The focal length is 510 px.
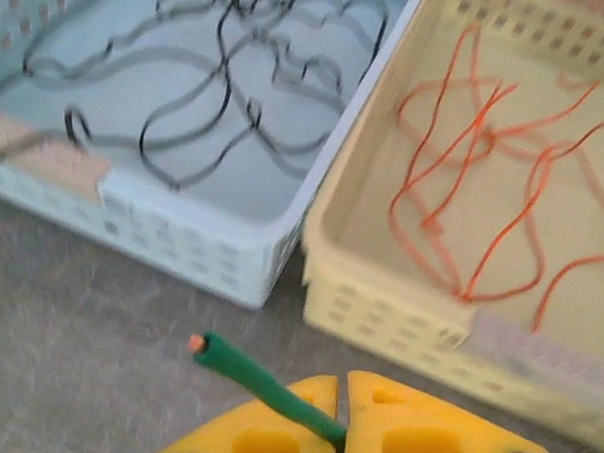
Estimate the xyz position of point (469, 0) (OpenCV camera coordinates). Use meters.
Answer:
(0.122, -0.165, 0.359)

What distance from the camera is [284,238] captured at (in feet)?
0.564

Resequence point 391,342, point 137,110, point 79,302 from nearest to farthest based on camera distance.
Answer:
point 391,342 < point 79,302 < point 137,110

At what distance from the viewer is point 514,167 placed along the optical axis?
12.20 inches

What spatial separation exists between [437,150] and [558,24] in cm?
14.3

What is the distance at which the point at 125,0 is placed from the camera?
1.142ft

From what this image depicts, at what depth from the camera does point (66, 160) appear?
0.176 metres

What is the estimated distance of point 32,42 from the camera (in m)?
0.304

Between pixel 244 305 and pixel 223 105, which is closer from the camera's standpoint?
pixel 244 305

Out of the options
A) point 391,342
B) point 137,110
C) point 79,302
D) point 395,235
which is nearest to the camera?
point 391,342

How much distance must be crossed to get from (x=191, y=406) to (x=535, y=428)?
0.154 m

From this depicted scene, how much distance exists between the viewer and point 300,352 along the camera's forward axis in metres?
0.239

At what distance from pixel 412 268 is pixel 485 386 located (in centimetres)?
7.0

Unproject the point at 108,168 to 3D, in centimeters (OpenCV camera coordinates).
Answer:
(-6.5, -2.0, 17.6)

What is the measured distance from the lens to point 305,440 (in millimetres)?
72

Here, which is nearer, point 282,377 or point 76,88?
point 282,377

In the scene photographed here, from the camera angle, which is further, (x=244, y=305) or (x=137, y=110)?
(x=137, y=110)

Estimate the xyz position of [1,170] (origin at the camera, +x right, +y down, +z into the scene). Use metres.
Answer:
(-0.128, -0.024, 0.227)

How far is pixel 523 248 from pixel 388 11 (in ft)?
0.679

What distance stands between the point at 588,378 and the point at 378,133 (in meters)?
0.165

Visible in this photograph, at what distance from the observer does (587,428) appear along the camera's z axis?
0.209m

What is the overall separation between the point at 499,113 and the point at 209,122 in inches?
7.48

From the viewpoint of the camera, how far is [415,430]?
72 mm
